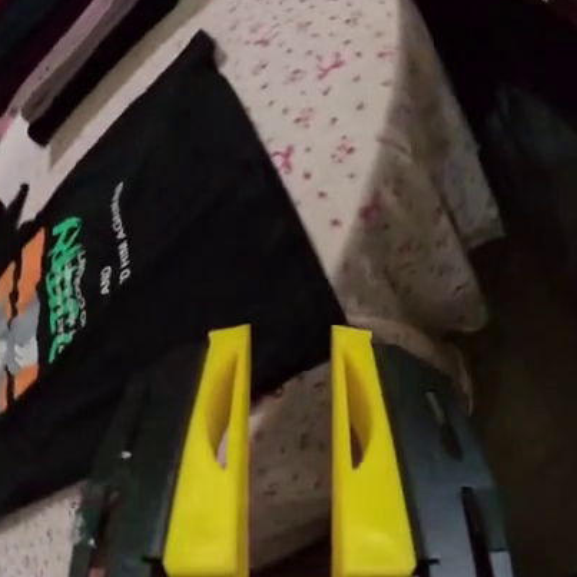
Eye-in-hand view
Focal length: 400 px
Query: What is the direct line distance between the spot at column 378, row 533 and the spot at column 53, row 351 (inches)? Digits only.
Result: 16.4
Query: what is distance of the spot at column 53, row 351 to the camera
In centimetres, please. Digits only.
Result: 38.1
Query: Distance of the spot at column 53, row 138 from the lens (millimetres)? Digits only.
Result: 640
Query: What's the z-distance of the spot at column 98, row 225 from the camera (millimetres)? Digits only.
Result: 403
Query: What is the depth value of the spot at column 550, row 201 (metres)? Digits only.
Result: 0.598
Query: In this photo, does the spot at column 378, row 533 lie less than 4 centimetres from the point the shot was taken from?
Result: No.
